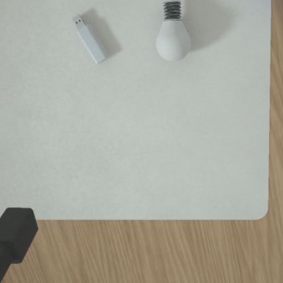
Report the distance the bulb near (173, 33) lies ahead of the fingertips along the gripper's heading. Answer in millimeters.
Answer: 204 millimeters
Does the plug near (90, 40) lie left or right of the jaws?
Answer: Left
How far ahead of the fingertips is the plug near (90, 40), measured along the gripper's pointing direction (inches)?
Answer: 8.9 inches
